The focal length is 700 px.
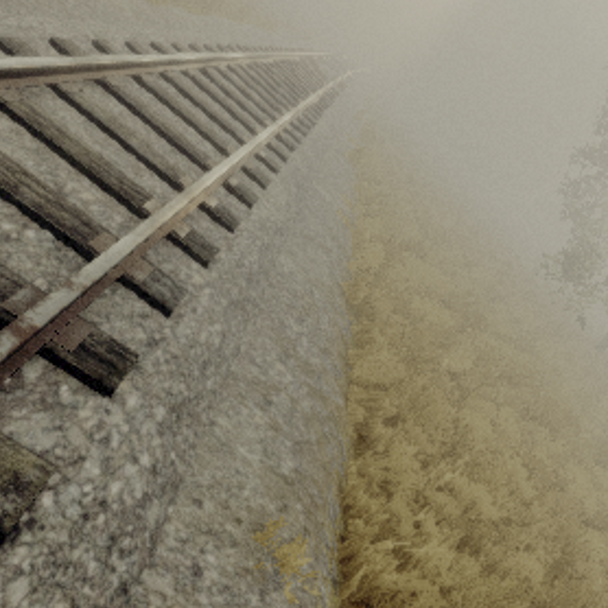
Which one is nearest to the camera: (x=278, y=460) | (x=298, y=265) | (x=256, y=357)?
(x=278, y=460)

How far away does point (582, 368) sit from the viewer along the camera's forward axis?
2095 cm

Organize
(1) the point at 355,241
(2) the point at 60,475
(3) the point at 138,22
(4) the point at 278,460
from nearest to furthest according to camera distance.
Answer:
(2) the point at 60,475 < (4) the point at 278,460 < (1) the point at 355,241 < (3) the point at 138,22

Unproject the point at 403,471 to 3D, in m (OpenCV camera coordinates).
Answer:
(0.97, 1.60, 6.44)

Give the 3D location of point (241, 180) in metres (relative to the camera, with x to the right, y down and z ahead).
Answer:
(-0.67, -1.44, 9.21)

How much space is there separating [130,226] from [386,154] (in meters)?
24.6

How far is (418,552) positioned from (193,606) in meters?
2.70

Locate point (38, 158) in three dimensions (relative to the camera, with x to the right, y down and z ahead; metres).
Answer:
(-1.85, -0.98, 5.69)

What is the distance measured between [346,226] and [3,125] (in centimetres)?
750

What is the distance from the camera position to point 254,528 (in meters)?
3.96

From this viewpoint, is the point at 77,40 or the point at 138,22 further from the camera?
the point at 138,22

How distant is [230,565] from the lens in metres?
3.57

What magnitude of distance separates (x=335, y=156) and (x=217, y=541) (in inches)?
581

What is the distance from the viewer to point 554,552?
23.9ft

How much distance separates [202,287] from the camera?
19.1 ft

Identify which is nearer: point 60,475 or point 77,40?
point 60,475

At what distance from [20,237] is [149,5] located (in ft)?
39.9

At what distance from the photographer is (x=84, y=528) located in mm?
3014

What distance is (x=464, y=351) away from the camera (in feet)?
39.6

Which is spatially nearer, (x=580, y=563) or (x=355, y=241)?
(x=580, y=563)
